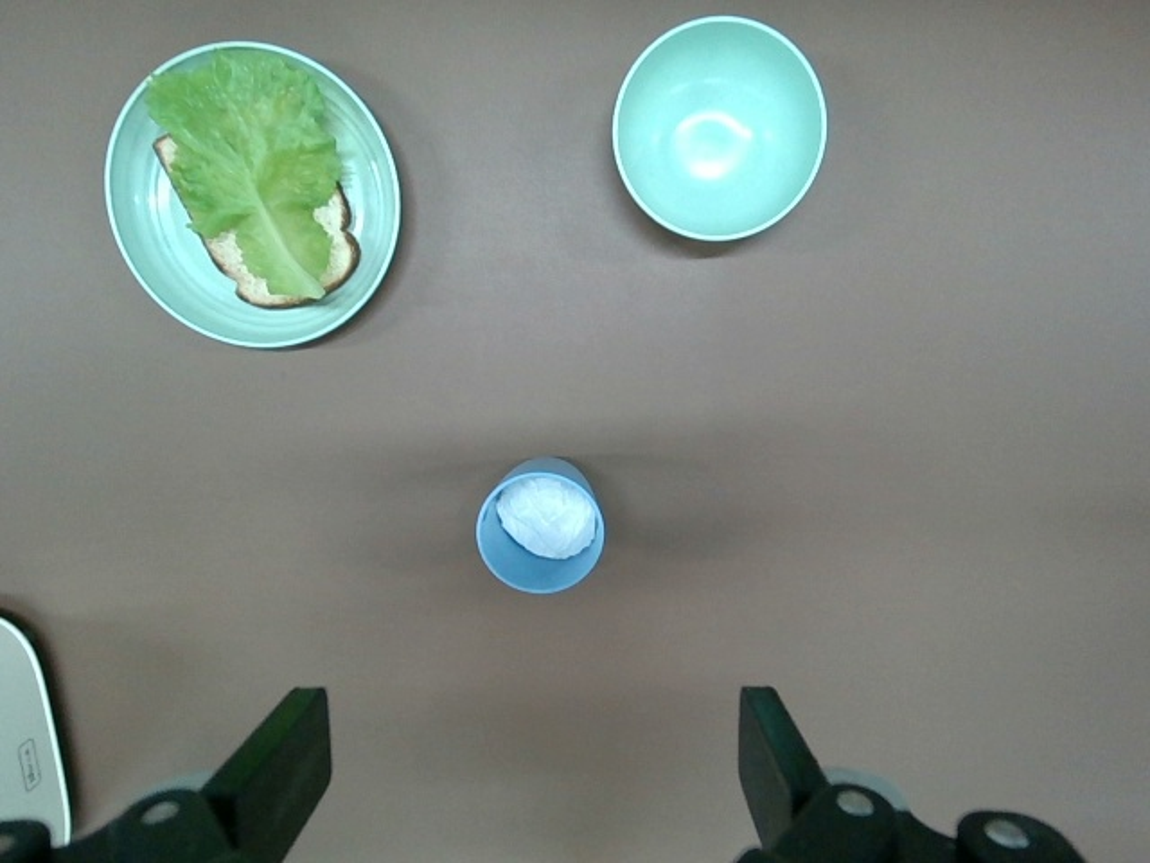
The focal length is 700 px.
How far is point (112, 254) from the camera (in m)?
0.498
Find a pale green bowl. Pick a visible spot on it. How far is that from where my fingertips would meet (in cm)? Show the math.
Where the fingertips would meet: pixel (536, 702), depth ≈ 16.4 cm
Pale green bowl: pixel (721, 108), depth ≈ 47.1 cm
Ahead = object depth - fingertip depth = 47.1 - 16.4 = 30.7 cm
Right of the fingertips ≈ 10.6 cm
Down from the fingertips ≈ -28.7 cm
Distance = √(ahead² + right² + down²) = √(30.7² + 10.6² + (-28.7)²) = 43.3 cm
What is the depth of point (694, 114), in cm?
47.2
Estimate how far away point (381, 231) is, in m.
0.485
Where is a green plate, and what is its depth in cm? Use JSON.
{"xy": [166, 256], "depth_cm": 48.8}
